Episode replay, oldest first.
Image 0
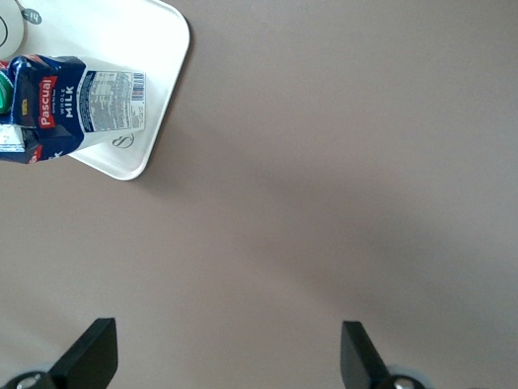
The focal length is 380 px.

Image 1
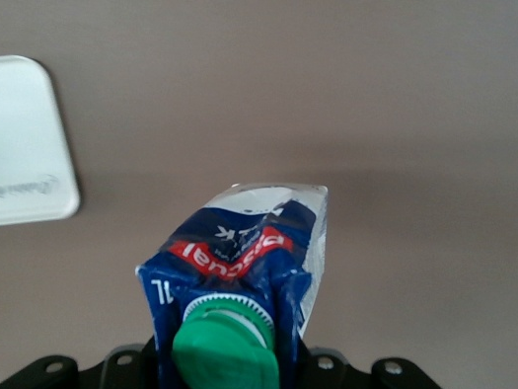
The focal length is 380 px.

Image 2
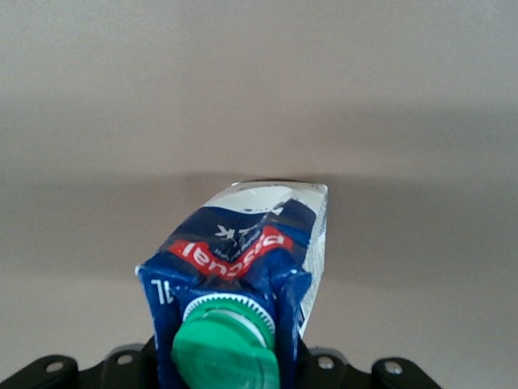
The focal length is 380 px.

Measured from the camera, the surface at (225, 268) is 0.119 meters away.
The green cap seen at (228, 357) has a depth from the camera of 0.104 meters.
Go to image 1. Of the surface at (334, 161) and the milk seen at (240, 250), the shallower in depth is the milk seen at (240, 250).
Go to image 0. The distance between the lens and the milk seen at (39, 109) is 0.315 meters.
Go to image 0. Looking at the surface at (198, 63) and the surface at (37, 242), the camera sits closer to the surface at (198, 63).
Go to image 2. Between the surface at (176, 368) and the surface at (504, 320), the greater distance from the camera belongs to the surface at (504, 320).
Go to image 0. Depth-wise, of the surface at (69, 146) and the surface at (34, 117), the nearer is the surface at (34, 117).
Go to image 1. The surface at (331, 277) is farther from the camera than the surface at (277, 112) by 0.086 meters.
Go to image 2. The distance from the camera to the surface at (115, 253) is 0.325 meters.
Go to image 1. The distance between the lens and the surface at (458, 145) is 0.539 meters.
